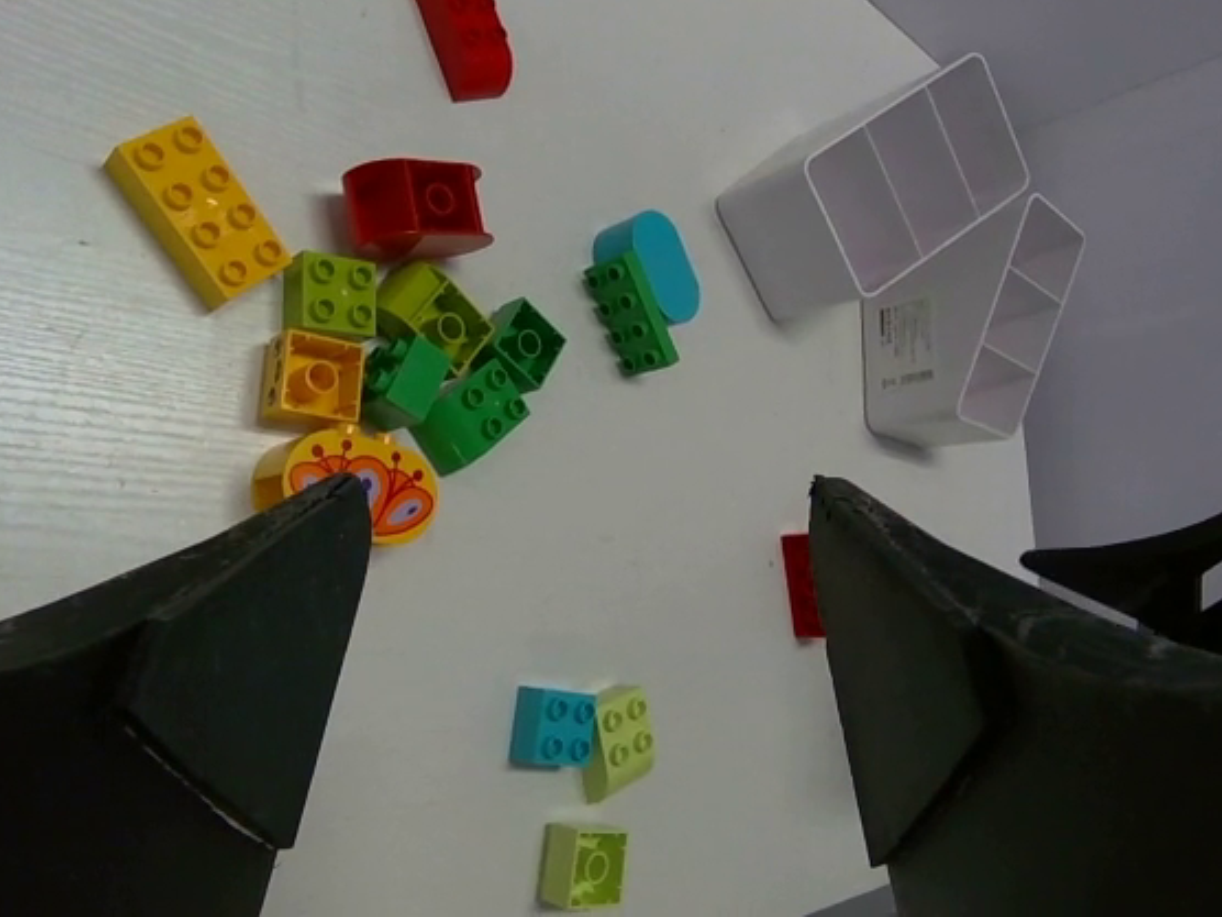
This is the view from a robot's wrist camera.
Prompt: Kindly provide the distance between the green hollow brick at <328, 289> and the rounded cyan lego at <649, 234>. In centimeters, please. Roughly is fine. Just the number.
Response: 18

